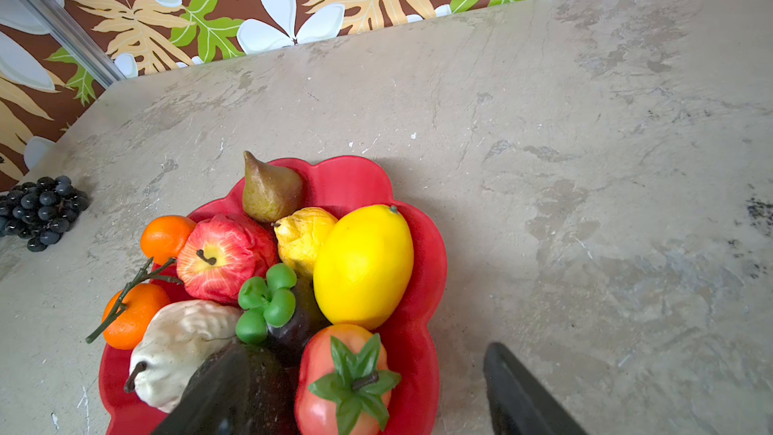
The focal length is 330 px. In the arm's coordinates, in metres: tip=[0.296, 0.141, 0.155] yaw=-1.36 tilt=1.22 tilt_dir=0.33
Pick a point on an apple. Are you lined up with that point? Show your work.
Apple: at (227, 253)
Going straight down, the gripper lands at: (418, 416)
Error right in the image ≈ -0.126 m
Error up in the image ≈ 0.096 m
Image right, in the arm's axes = (cos(yaw), sin(yaw)) = (cos(-1.36), sin(-1.36)) = (0.209, -0.978)
Image up, in the arm's axes = (-sin(yaw), cos(yaw)) = (0.978, 0.209)
Move = error right · image right + error up · image up = -0.126 · (0.209, -0.978) + 0.096 · (0.978, 0.209) = (0.068, 0.143) m
New position = tip + move = (0.296, 0.141) + (0.068, 0.143) = (0.364, 0.284) m
Distance to move = √(0.068² + 0.143²) = 0.158 m
Lined up (within 0.02 m)? 0.158 ≥ 0.02, so no
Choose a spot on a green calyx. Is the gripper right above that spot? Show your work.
Green calyx: at (356, 388)
Going straight down, the gripper lands at: (418, 416)
Error right in the image ≈ -0.027 m
Error up in the image ≈ 0.011 m
Image right, in the arm's axes = (cos(yaw), sin(yaw)) = (cos(-1.36), sin(-1.36)) = (0.209, -0.978)
Image up, in the arm's axes = (-sin(yaw), cos(yaw)) = (0.978, 0.209)
Move = error right · image right + error up · image up = -0.027 · (0.209, -0.978) + 0.011 · (0.978, 0.209) = (0.005, 0.029) m
New position = tip + move = (0.296, 0.141) + (0.005, 0.029) = (0.301, 0.170) m
Distance to move = √(0.005² + 0.029²) = 0.029 m
Lined up (within 0.02 m)? 0.029 ≥ 0.02, so no
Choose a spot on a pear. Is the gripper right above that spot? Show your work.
Pear: at (272, 195)
Going straight down, the gripper lands at: (418, 416)
Error right in the image ≈ -0.097 m
Error up in the image ≈ 0.141 m
Image right, in the arm's axes = (cos(yaw), sin(yaw)) = (cos(-1.36), sin(-1.36)) = (0.209, -0.978)
Image up, in the arm's axes = (-sin(yaw), cos(yaw)) = (0.978, 0.209)
Move = error right · image right + error up · image up = -0.097 · (0.209, -0.978) + 0.141 · (0.978, 0.209) = (0.118, 0.124) m
New position = tip + move = (0.296, 0.141) + (0.118, 0.124) = (0.414, 0.265) m
Distance to move = √(0.118² + 0.124²) = 0.171 m
Lined up (within 0.02 m)? 0.171 ≥ 0.02, so no
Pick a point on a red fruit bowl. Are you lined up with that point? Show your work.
Red fruit bowl: at (346, 183)
Going straight down, the gripper lands at: (418, 416)
Error right in the image ≈ -0.044 m
Error up in the image ≈ 0.162 m
Image right, in the arm's axes = (cos(yaw), sin(yaw)) = (cos(-1.36), sin(-1.36)) = (0.209, -0.978)
Image up, in the arm's axes = (-sin(yaw), cos(yaw)) = (0.978, 0.209)
Move = error right · image right + error up · image up = -0.044 · (0.209, -0.978) + 0.162 · (0.978, 0.209) = (0.149, 0.077) m
New position = tip + move = (0.296, 0.141) + (0.149, 0.077) = (0.445, 0.218) m
Distance to move = √(0.149² + 0.077²) = 0.168 m
Lined up (within 0.02 m)? 0.168 ≥ 0.02, so no
